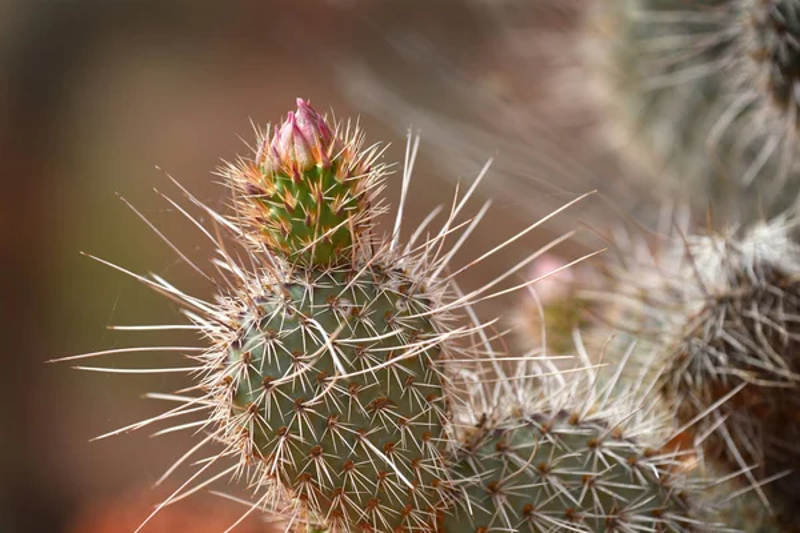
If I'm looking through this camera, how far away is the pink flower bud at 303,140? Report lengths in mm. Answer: 366 mm.
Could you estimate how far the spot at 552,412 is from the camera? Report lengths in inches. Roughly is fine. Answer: 17 in.
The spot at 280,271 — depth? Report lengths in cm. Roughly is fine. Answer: 38 cm.
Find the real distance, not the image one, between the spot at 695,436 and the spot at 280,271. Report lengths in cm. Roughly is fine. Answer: 18 cm.
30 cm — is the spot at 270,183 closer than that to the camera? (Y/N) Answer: N.
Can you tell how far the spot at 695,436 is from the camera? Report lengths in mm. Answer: 492 mm.
